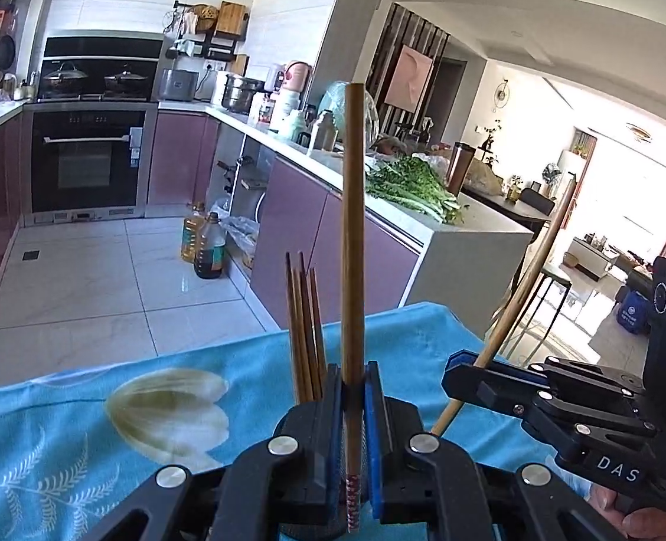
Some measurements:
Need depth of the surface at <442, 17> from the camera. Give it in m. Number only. 3.176
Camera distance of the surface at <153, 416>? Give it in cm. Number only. 30.3
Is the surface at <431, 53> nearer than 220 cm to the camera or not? No.
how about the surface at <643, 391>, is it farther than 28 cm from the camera No.
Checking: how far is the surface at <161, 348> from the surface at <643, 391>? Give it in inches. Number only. 58.8
